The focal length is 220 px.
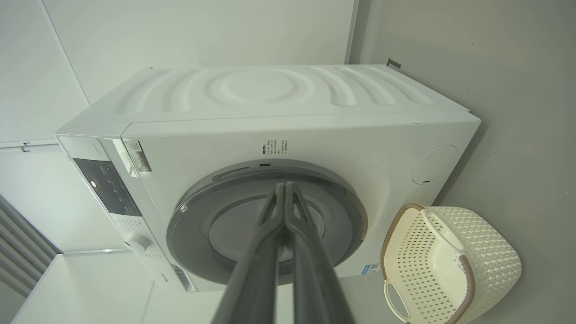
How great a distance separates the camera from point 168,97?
0.449m

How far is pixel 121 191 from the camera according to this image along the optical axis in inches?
16.76

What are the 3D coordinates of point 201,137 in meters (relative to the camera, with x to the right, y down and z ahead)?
(-0.142, -0.036, 0.372)

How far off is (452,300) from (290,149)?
0.548 metres

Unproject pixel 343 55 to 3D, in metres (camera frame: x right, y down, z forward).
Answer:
(0.227, -0.424, 0.902)

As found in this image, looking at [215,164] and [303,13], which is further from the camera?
[303,13]

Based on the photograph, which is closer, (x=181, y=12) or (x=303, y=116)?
(x=303, y=116)

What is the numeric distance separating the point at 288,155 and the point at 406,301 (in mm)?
478

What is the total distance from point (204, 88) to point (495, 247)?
2.027 feet

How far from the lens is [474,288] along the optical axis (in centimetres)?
33.2

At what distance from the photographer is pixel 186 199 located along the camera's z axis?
0.405m

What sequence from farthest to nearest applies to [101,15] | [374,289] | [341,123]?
[374,289], [101,15], [341,123]

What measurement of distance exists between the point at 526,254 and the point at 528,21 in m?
0.386

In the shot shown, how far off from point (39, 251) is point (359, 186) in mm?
1735

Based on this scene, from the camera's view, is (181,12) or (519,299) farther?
(181,12)

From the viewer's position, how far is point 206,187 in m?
0.393

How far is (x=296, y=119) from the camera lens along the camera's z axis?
0.391 metres

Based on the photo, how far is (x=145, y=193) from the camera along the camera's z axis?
42.6 centimetres

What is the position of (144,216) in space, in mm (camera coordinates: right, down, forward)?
(-301, 121, 467)

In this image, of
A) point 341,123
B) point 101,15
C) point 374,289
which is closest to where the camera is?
point 341,123

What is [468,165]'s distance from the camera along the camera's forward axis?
46.8 cm

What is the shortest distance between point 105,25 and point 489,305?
125.6 centimetres

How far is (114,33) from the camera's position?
0.750m
